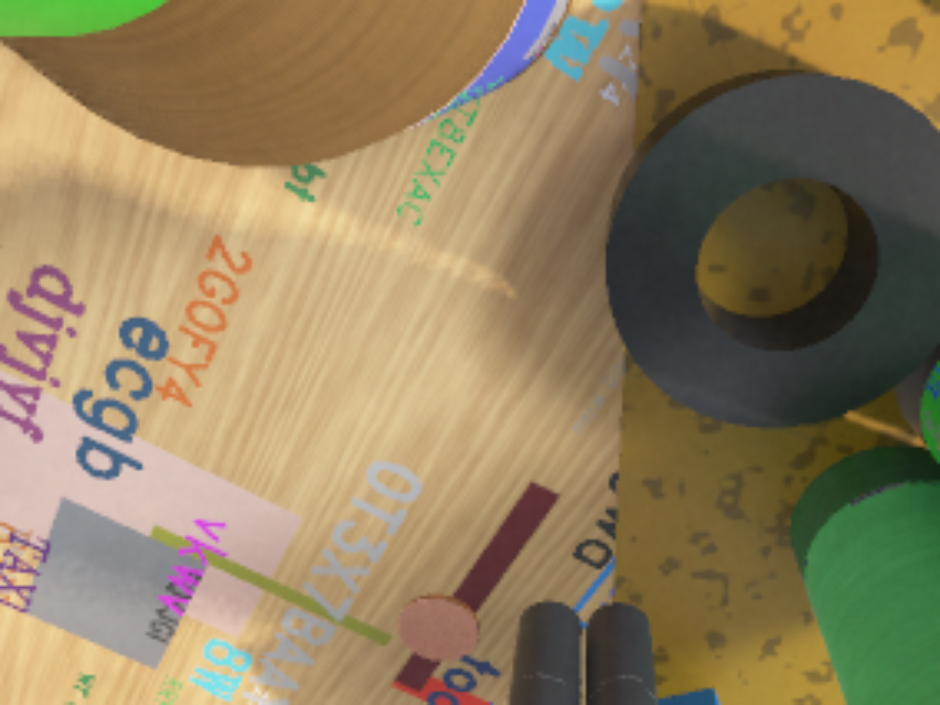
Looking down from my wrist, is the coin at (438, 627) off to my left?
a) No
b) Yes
b
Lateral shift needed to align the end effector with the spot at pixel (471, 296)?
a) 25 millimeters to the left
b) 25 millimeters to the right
a
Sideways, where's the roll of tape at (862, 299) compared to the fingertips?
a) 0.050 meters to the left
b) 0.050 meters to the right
b
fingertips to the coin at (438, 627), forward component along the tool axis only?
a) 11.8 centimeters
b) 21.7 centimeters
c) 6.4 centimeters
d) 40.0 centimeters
c
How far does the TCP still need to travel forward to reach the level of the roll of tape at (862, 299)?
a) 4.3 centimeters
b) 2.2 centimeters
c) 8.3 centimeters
a
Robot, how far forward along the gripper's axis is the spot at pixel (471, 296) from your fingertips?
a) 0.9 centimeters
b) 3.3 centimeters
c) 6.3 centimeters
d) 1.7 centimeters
c
